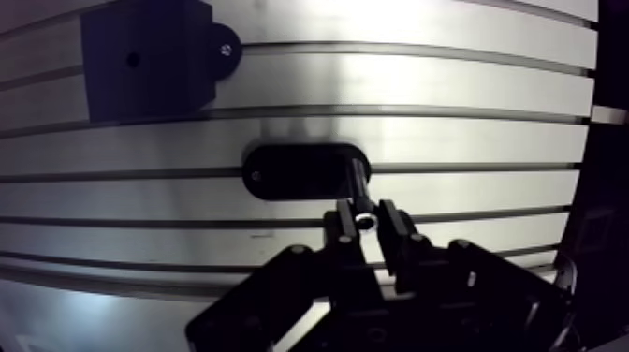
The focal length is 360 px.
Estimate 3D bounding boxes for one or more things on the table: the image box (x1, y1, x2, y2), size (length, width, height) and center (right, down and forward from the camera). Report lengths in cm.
black oval mounting plate: [242, 143, 372, 200]; [10.0, 4.1, 1.7]; [-0.6, -0.4, 28.9] cm

